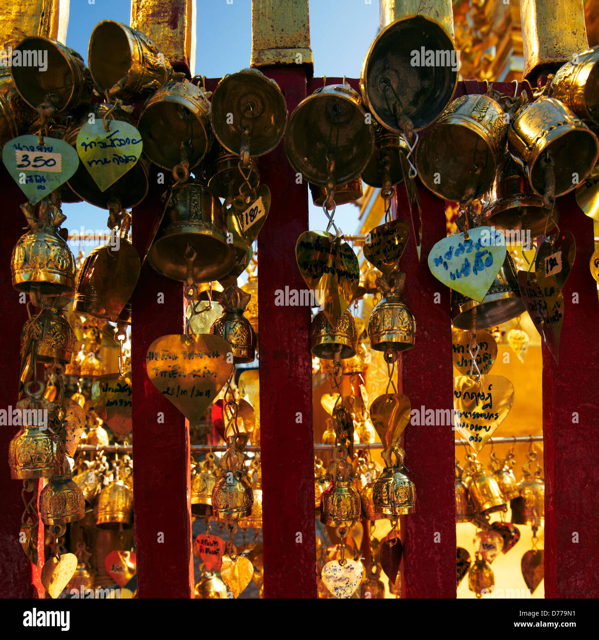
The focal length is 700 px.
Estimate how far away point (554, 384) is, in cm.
57.7
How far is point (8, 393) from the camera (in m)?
0.568
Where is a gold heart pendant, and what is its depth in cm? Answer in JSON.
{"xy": [189, 370], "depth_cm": 51.6}
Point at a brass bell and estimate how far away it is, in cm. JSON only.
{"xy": [400, 72], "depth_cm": 52.1}
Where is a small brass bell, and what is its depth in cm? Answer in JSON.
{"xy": [463, 148], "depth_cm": 54.6}
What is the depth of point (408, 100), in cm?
52.5
